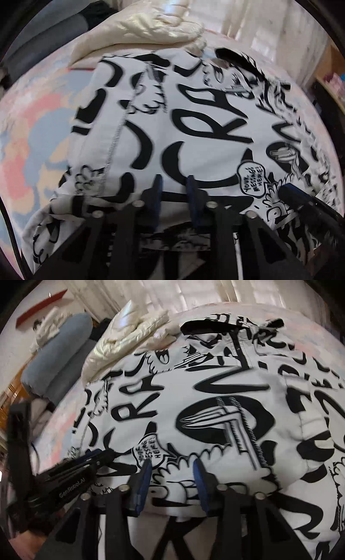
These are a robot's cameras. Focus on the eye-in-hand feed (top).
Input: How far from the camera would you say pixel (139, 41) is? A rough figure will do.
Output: approximately 20cm
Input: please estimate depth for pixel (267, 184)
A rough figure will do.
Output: approximately 12cm
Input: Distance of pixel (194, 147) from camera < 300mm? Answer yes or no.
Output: yes
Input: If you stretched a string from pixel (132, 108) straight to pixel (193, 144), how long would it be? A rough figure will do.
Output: approximately 8cm
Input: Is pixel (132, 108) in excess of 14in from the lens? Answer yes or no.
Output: no
